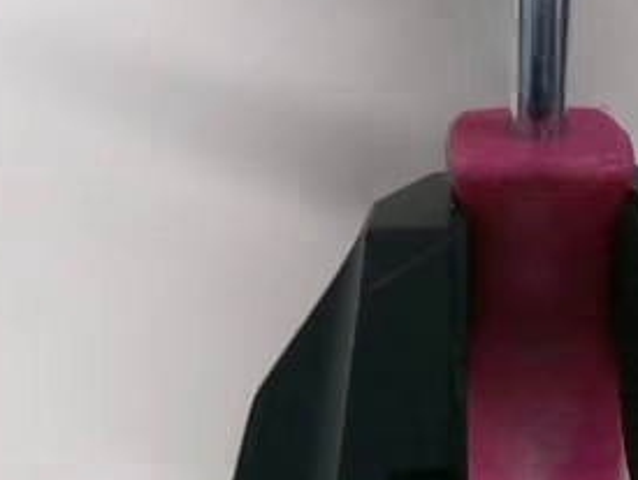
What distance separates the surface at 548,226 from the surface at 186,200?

112 mm

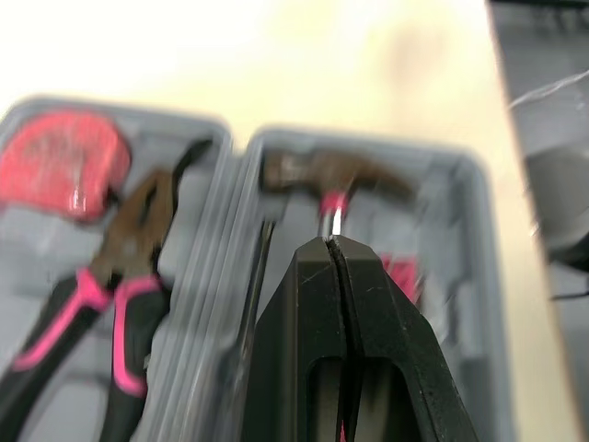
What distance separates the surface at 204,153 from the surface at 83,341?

104 mm

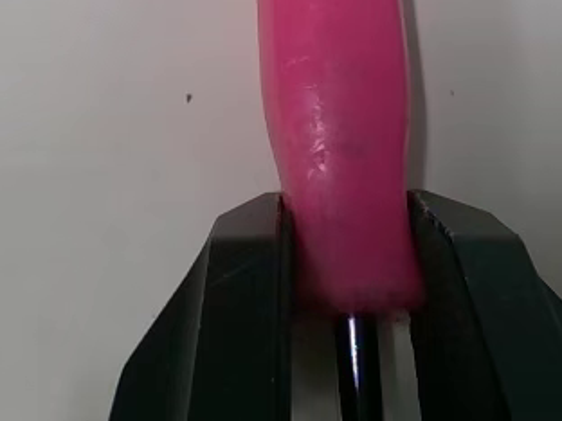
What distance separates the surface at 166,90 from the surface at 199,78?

5 mm

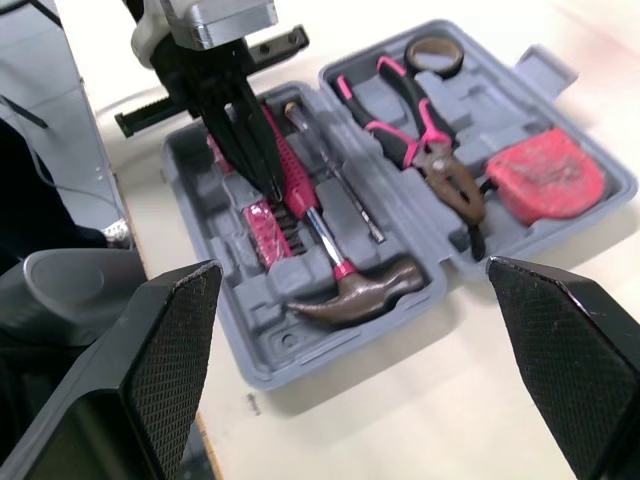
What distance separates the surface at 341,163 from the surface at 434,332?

124 mm

